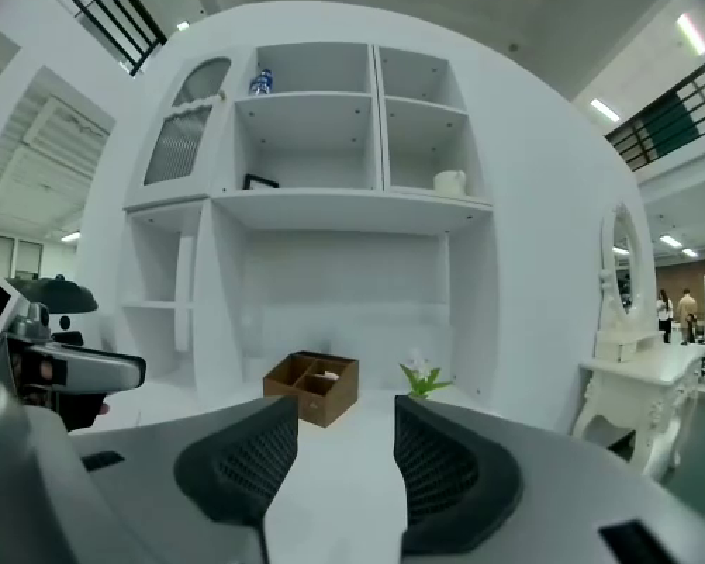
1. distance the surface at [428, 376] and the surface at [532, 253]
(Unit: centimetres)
57.3 cm
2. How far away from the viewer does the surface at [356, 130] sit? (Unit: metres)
0.621 m
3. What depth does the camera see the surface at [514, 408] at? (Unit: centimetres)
54.8 cm
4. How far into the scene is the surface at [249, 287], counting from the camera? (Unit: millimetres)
676 mm
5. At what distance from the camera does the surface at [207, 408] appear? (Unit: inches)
15.5 in
